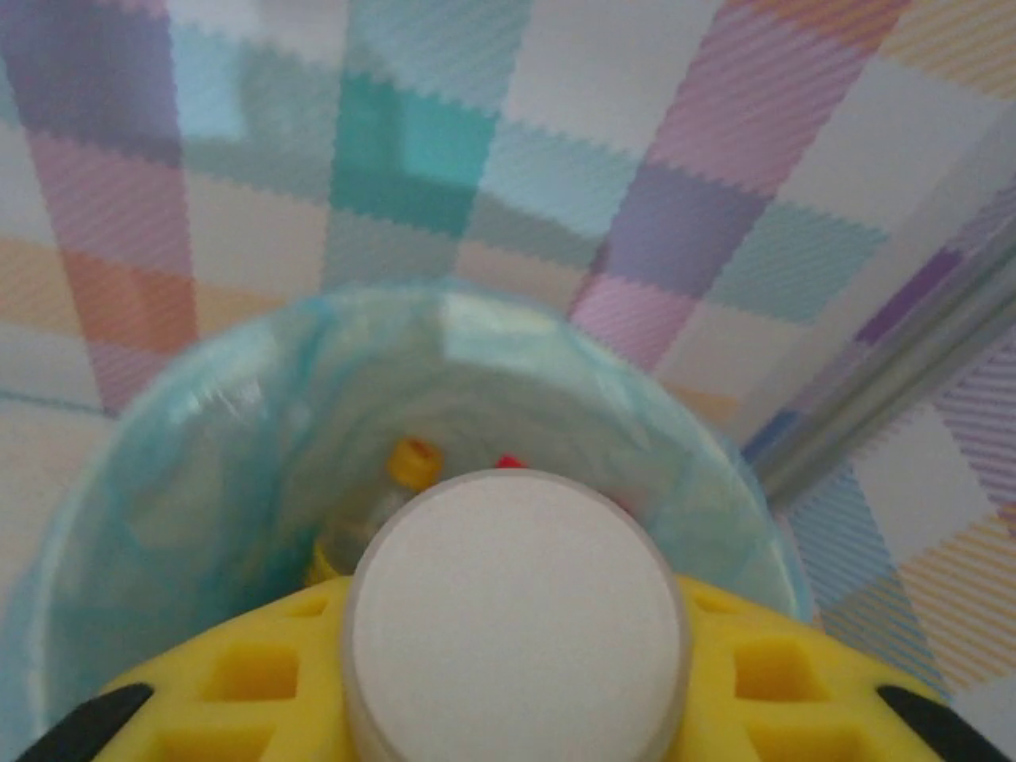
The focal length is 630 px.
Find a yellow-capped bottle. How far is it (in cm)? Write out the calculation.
Location: (410, 472)
Opposite edges: (306, 580), (431, 443)
Apparent span = sqrt((431 - 306)^2 + (580 - 443)^2) = 185 px
Actual span ≈ 11.2 cm
Distance from the camera = focal length * actual span / apparent span = 630 * 11.2 / 185 = 38.1 cm
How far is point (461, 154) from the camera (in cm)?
36.5
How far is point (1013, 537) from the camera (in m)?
0.383
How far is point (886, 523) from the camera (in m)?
0.473
